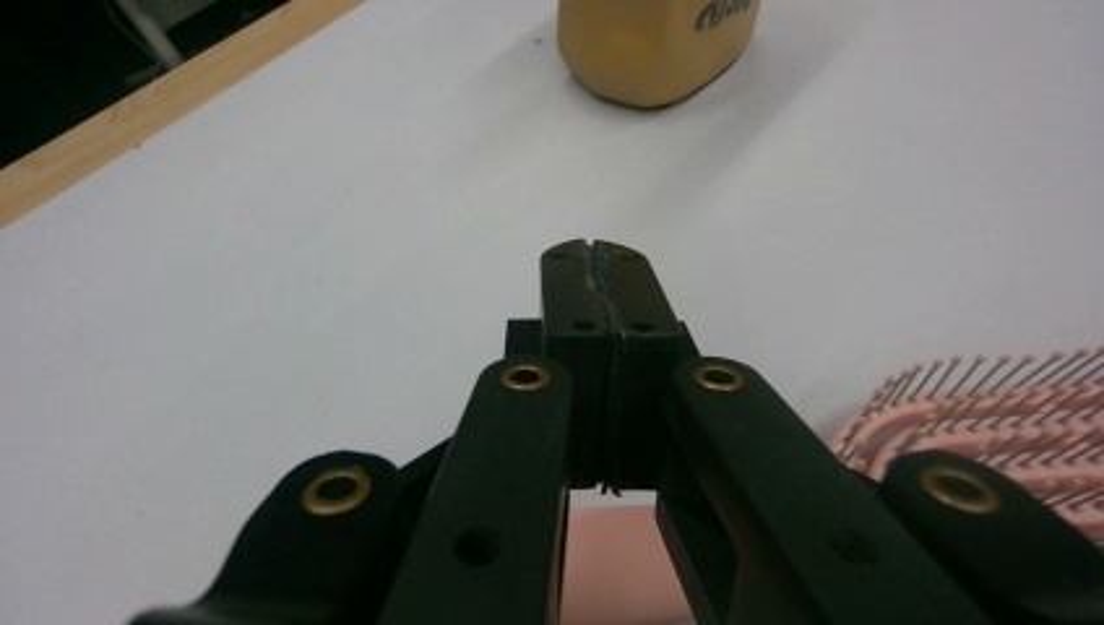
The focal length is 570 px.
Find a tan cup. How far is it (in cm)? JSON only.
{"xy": [647, 48], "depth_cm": 20.5}
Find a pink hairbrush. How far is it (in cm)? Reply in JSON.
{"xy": [1006, 410], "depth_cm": 13.7}
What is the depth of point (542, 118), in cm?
23.8
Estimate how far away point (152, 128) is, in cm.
31.2
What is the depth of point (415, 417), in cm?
16.7
